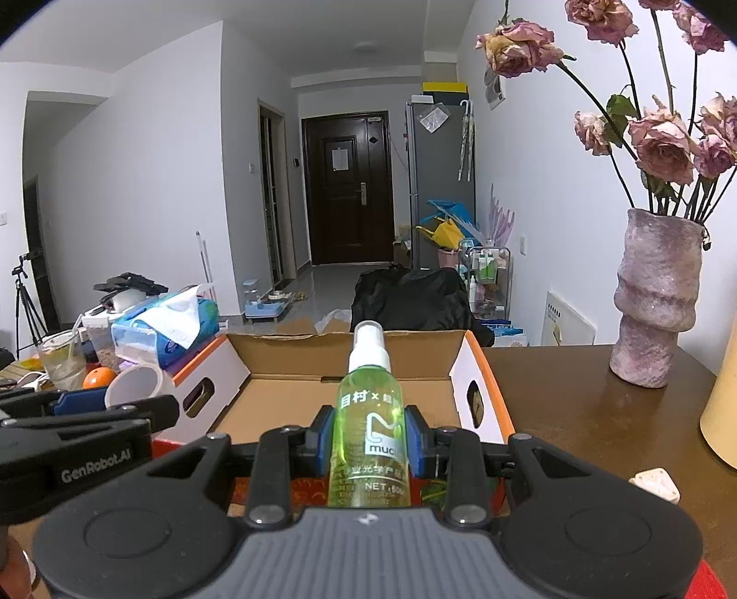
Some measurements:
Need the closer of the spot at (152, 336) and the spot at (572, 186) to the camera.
spot at (152, 336)

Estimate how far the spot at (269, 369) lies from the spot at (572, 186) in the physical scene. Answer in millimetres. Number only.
1215

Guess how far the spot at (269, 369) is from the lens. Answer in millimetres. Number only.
466

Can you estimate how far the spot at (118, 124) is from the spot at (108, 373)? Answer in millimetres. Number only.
3275

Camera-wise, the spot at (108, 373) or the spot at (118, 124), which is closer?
spot at (108, 373)

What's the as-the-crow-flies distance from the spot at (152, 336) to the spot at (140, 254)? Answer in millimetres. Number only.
2943

